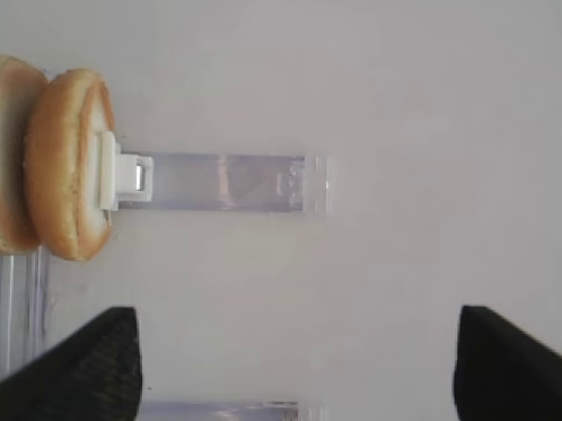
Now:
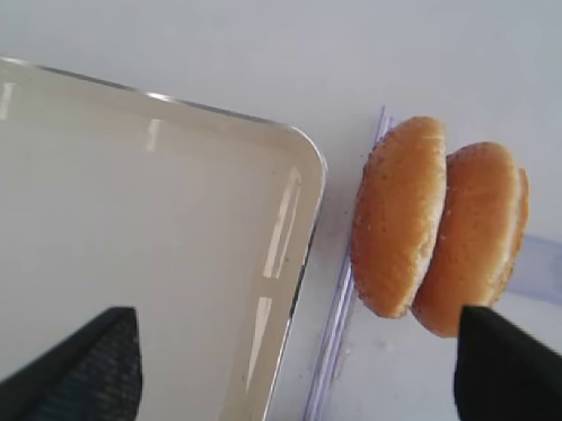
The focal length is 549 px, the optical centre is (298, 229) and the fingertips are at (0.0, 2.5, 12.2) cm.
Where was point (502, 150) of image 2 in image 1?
[75, 72]
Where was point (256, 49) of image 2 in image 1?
out of view
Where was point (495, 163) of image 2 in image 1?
[60, 85]
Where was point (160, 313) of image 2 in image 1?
out of view
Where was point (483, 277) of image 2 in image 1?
[53, 191]
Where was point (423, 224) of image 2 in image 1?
out of view
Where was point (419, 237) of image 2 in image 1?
out of view
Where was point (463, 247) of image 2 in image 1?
[33, 168]
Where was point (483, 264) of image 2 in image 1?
[49, 179]
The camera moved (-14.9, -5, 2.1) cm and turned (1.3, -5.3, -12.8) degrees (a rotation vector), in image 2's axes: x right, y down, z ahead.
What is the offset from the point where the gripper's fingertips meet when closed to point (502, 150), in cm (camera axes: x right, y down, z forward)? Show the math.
Match in image 1: (75, 72)
Lens distortion: small
With the camera's turn undone = (75, 72) rotated by (-1.3, 5.3, 12.8) degrees = (170, 51)
Parallax in x = 170 - 502 = -332 px
Pixels from centre = 170 - 298 = -128 px
Depth = (focal length * move right - pixels from centre * move ahead) / parallax = (549 * (-14.9) - (-128) * 2.1) / (-332) = (-8180.1 - (-268.8)) / (-332) = -7911.3 / (-332) = 23.8 cm
Right of the camera = (x - centre x) * depth / focal length = (502 - 298) * 23.8 / 549 = 8.8 cm
Down from the camera = (y - centre y) * depth / focal length = (150 - 229) * 23.8 / 549 = -3.4 cm
Offset = (right, down, depth) - fingertips = (8.8, -3.4, 23.8) - (0.0, 2.5, 12.2) = (8.8, -5.9, 11.6) cm
Between the fingers? no
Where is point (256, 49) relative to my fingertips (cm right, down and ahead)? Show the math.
Match in image 1: out of view, so can't triangulate
Estimated depth ~ 32.7 cm
Right of the camera = (x - centre x) * depth / focal length = (256 - 298) * 32.7 / 549 = -2.5 cm
Down from the camera = (y - centre y) * depth / focal length = (49 - 229) * 32.7 / 549 = -10.7 cm
Offset = (right, down, depth) - fingertips = (-2.5, -10.7, 32.7) - (0.0, 2.5, 12.2) = (-2.5, -13.2, 20.5) cm
Between the fingers? no
